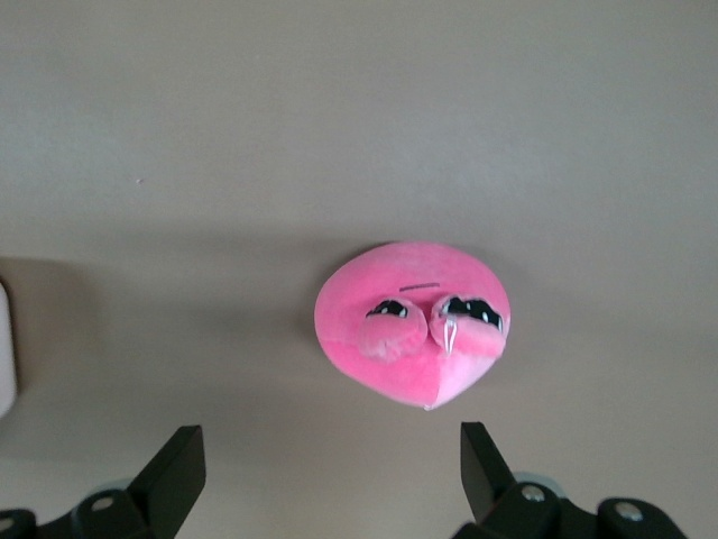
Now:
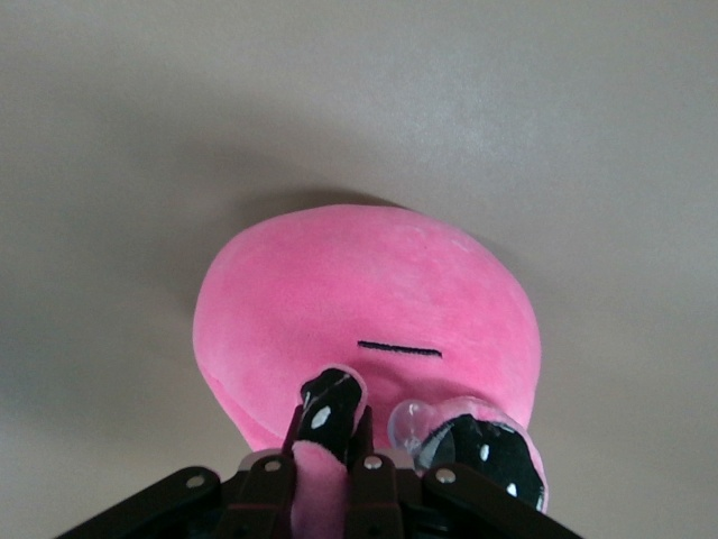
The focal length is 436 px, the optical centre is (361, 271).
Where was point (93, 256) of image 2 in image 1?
[246, 331]
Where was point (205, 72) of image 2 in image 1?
[281, 214]
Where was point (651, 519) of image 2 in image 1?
[665, 409]
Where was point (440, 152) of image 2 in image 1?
[416, 211]
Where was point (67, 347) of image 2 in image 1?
[242, 391]
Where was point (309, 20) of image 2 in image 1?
[325, 171]
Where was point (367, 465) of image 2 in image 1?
on the gripper
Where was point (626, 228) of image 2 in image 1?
[544, 216]
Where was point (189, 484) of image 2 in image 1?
on the gripper
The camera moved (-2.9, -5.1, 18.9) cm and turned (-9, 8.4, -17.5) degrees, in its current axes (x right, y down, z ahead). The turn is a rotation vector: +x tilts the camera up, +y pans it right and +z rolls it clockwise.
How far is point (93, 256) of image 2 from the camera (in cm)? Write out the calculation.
Same point in image 1: (246, 331)
Lens distortion: small
Corrected for the turn = (246, 331) rotated by (9, -8.4, 17.5) degrees = (173, 215)
Shift in x = 173 - 93 = 80 px
Pixels from centre = 173 - 361 = -188 px
Depth = (focal length × move right - pixels from centre × move ahead) / shift = (436 × (-2.9) - (-188) × 18.9) / 80 = (-1264.4 - (-3553.2)) / 80 = 2288.8 / 80 = 28.6 cm
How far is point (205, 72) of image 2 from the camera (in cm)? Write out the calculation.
Same point in image 1: (281, 214)
Lens distortion: small
Corrected for the turn = (281, 214) rotated by (9, -8.4, 17.5) degrees = (243, 106)
Shift in x = 243 - 205 = 38 px
Pixels from centre = 243 - 361 = -118 px
Depth = (focal length × move right - pixels from centre × move ahead) / shift = (436 × (-2.9) - (-118) × 18.9) / 38 = (-1264.4 - (-2230.2)) / 38 = 965.8 / 38 = 25.4 cm
